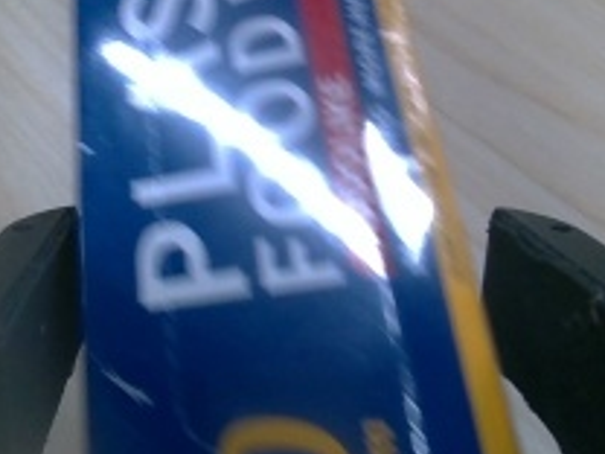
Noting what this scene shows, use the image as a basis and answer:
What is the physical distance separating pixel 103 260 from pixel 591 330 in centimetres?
5.8

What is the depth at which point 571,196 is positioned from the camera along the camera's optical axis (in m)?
0.141

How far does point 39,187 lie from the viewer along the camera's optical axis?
0.139m

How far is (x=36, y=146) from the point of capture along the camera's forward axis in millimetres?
142

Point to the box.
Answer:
[266,152]

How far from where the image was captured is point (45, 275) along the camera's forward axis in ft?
0.249

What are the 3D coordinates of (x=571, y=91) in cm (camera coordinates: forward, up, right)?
(14.9, 3.1, 6.0)

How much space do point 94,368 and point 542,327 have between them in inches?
2.28

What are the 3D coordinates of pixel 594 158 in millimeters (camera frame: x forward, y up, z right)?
(144, 15, 62)

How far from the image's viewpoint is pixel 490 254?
0.099m

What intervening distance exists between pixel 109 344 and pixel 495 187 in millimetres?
98

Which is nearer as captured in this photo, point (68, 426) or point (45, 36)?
point (68, 426)

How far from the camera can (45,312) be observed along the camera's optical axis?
0.250 ft

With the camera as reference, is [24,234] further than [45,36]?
No

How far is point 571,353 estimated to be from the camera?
82mm

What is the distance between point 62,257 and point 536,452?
9.3cm

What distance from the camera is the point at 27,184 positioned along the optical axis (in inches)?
5.46
